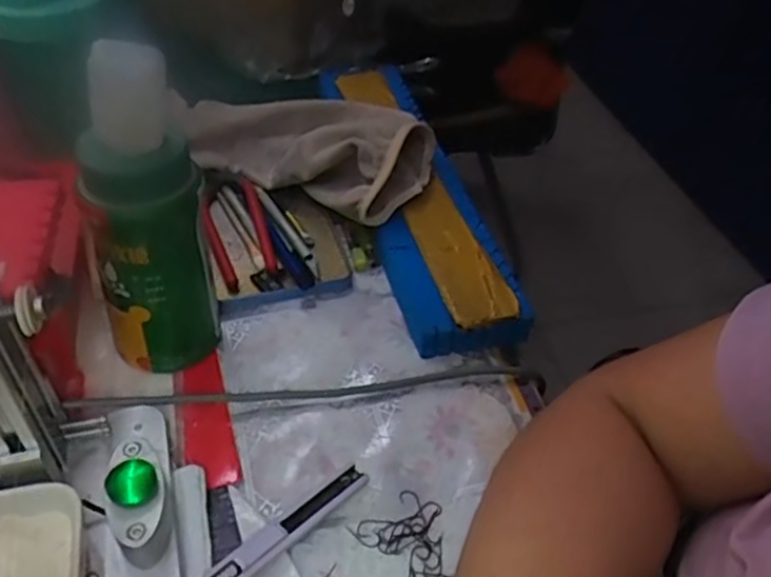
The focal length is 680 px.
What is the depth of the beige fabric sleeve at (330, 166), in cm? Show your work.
Edges: (186, 108), (422, 191)
Actual size ≈ 20.2 cm
Size in the image = √((422 - 186)² + (191 - 108)²) = 250 px
Distance from the camera = focal length × actual size / size in the image = 680 × 20.2 / 250 = 54.9 cm
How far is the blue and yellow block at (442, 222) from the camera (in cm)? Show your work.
Edges: (366, 70), (481, 349)
Actual size ≈ 24.6 cm
Size in the image = √((481 - 366)² + (349 - 70)²) = 302 px
Distance from the camera = focal length × actual size / size in the image = 680 × 24.6 / 302 = 55.4 cm
